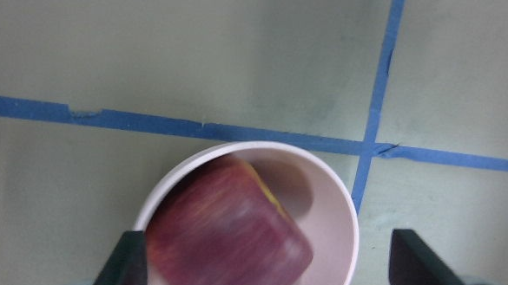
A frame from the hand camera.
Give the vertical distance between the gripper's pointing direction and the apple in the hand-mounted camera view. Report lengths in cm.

You need 2.0 cm down.

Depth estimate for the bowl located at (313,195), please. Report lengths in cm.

Close to 23.2 cm.

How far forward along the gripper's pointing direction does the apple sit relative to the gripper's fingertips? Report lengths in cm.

Roughly 3.6 cm.

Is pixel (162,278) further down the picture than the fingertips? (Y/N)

Y.

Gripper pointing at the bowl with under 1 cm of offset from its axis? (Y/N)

N

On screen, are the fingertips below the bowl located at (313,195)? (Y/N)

Y.

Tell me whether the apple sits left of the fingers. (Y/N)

Y

